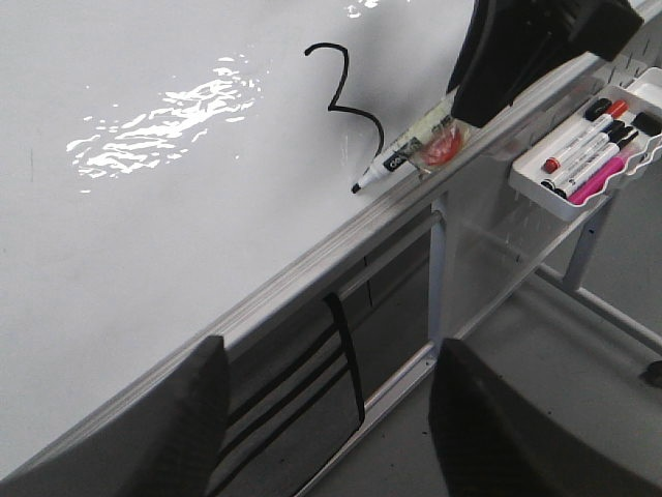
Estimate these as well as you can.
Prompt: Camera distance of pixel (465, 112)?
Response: 28.3 centimeters

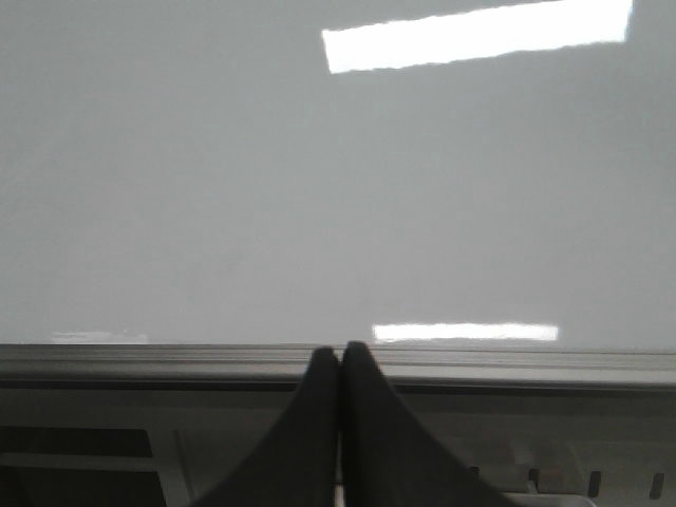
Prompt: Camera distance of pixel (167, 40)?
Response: 34.4 centimeters

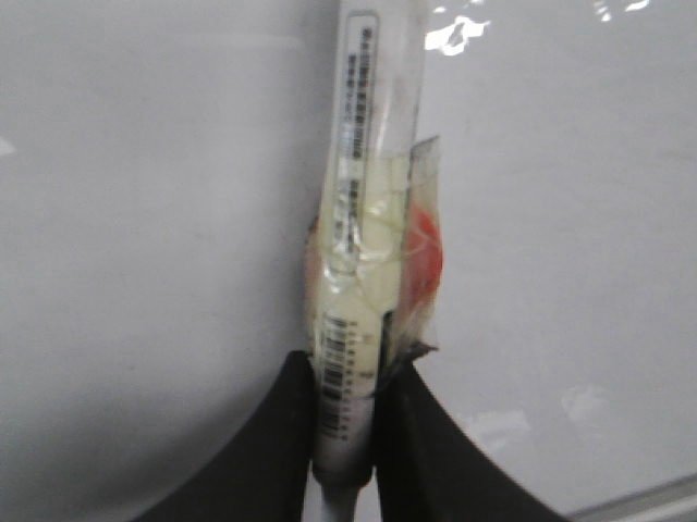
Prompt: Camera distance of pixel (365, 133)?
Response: 8.9 centimeters

